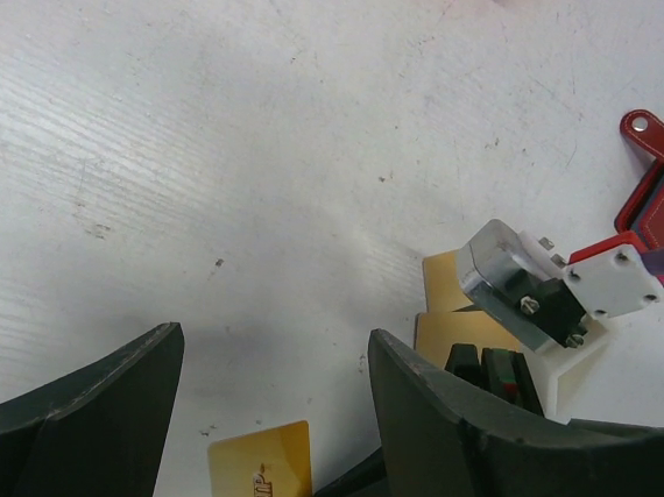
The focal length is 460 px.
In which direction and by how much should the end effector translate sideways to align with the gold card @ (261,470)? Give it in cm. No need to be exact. Left by 1 cm.
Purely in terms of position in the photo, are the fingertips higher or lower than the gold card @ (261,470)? Higher.
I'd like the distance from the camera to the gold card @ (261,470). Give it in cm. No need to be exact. ~23 cm.
